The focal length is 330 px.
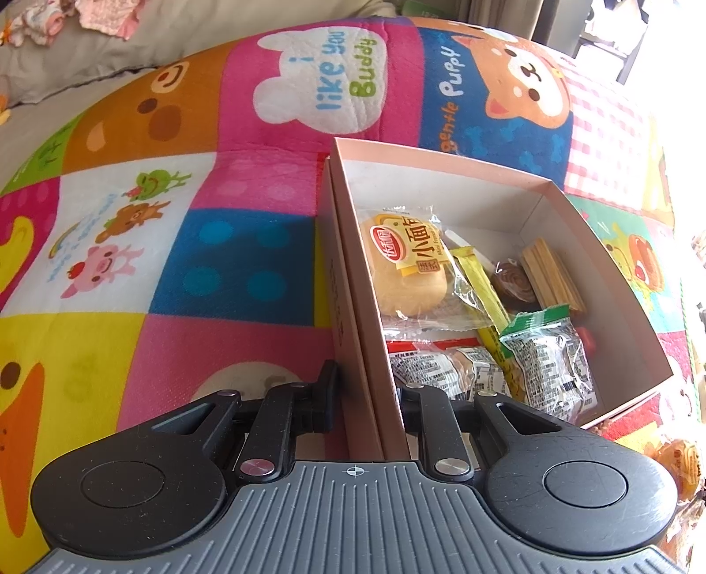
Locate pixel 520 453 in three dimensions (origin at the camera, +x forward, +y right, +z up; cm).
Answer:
(6.0, 3.6, -3.5)

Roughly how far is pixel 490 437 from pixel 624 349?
0.585 feet

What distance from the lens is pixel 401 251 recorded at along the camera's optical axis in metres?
0.188

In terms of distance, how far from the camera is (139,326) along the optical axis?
16.1 cm

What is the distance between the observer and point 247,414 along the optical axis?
84 mm

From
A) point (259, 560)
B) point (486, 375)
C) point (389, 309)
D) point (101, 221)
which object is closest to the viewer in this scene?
point (259, 560)

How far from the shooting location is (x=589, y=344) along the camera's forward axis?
7.51 inches

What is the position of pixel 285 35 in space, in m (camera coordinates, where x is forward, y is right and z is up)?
(0.264, -0.075, 0.272)

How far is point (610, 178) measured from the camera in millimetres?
342

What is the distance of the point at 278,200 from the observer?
0.248 meters

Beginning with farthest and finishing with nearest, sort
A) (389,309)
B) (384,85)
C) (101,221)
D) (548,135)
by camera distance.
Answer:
(548,135) → (384,85) → (101,221) → (389,309)

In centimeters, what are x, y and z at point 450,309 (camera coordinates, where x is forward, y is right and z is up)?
(18.8, 5.5, -0.9)

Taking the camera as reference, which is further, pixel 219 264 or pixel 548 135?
pixel 548 135

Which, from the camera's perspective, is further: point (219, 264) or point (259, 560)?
point (219, 264)

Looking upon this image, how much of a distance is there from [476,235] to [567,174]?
0.665 ft

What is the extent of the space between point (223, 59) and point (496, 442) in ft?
1.197

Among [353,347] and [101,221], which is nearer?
[353,347]

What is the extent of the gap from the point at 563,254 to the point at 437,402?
0.212 m

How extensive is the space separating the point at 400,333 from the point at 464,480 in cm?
12.6

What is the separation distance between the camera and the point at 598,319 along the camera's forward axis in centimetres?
19.5

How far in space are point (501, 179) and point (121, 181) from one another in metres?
0.357

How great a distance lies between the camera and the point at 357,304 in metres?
0.127

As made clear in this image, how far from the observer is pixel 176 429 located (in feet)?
0.231
